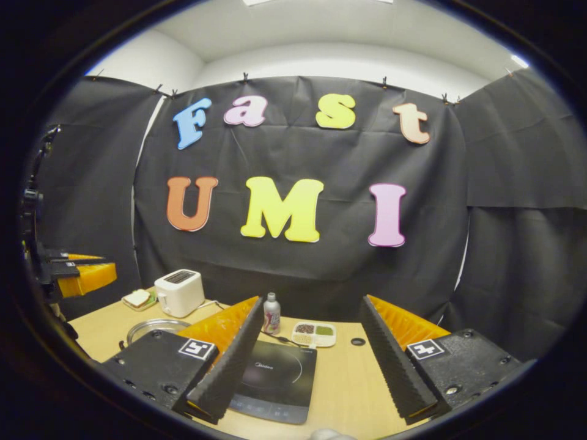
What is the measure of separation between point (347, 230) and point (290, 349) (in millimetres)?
553

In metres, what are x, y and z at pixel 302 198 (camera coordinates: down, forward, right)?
(-0.100, 0.816, 0.036)

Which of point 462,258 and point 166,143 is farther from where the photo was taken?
point 166,143

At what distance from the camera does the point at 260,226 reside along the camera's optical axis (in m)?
0.836

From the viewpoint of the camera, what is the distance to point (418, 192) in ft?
2.327

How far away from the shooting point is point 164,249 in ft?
2.980

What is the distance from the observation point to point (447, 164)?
688mm

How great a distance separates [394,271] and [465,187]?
1.923ft

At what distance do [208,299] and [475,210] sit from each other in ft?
4.543

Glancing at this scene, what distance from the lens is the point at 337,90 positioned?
32.14 inches

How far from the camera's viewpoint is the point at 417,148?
73.0 cm

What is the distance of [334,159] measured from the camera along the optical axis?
0.809 meters

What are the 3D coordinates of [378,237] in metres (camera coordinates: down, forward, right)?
(0.080, 0.746, 0.347)

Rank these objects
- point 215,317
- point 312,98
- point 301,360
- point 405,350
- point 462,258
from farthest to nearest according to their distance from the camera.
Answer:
point 312,98 > point 462,258 > point 301,360 > point 215,317 > point 405,350

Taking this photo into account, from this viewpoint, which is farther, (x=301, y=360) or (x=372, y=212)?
(x=372, y=212)

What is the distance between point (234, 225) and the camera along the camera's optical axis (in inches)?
33.55

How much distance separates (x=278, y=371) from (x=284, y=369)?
0.019 m

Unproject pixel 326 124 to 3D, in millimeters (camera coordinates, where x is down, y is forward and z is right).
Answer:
(-515, 827, 145)

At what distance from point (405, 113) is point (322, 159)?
21.44 inches

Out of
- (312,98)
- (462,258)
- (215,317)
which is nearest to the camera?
(215,317)

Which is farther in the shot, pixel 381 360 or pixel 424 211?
pixel 424 211

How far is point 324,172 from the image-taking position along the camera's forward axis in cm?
81.3

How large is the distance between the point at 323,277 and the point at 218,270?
0.488 m
